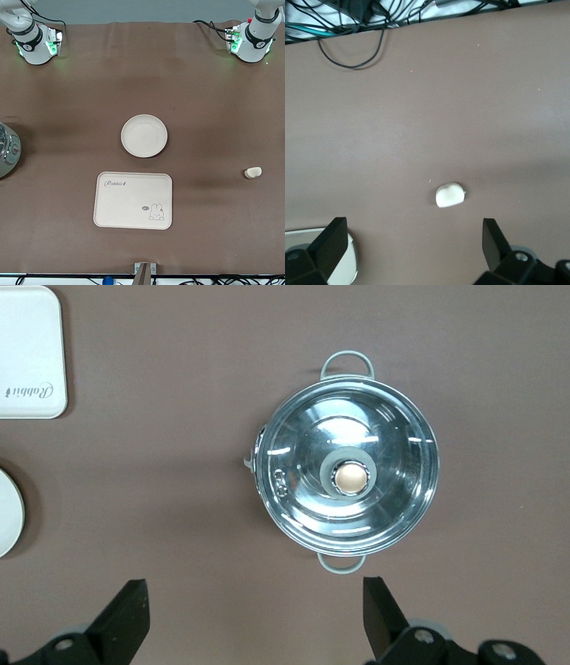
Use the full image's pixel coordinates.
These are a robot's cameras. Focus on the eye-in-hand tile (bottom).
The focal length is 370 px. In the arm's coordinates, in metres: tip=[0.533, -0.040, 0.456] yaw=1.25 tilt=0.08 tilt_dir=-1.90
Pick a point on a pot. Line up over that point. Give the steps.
Pot: pixel (348, 470)
Going straight down, the gripper lands at: (292, 459)
Error right in the picture ≈ 0.071 m
Error up in the picture ≈ 0.006 m, after correcting for the viewing angle (in raw pixels, the point is below the landing spot)
Picture right, in the arm's axes = (cos(yaw), sin(yaw)) = (cos(1.25), sin(1.25)) = (0.315, 0.949)
Picture up, in the arm's axes = (-sin(yaw), cos(yaw)) = (-0.949, 0.315)
Move = error right * picture right + error up * picture up = 0.071 * (0.315, 0.949) + 0.006 * (-0.949, 0.315) = (0.017, 0.069) m
New position = tip + move = (0.533, -0.040) + (0.017, 0.069) = (0.550, 0.029) m
Distance to move = sqrt(0.017^2 + 0.069^2) = 0.071 m
Lined up to begin with (within 0.02 m)? 0.071 >= 0.02, so no
